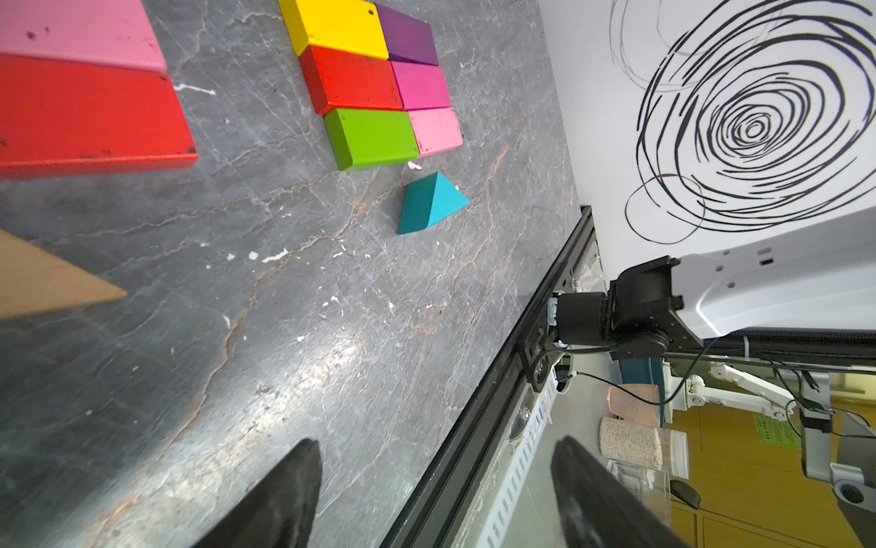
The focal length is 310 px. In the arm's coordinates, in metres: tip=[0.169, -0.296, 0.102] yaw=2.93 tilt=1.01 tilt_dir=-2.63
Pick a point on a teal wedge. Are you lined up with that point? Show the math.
Teal wedge: pixel (430, 204)
Spot straight below the gripper: (292, 400)
Offset right in the picture ≈ 0.073 m
Offset up in the picture ≈ 0.110 m
Picture right, in the arm's axes = (cos(yaw), sin(yaw)) = (cos(2.93), sin(2.93)) = (-0.978, 0.210)
Picture up, in the arm's axes = (-sin(yaw), cos(yaw)) = (-0.210, -0.978)
Move = offset right * picture right + offset up * picture up = 0.073 * (-0.978, 0.210) + 0.110 * (-0.210, -0.978) = (-0.094, -0.092) m
Target = tip + move = (0.169, -0.296) + (-0.094, -0.092) = (0.075, -0.388) m
Length of the move = sqrt((-0.094)^2 + (-0.092)^2) = 0.132 m
Lined up (within 0.02 m)? 0.132 >= 0.02, so no
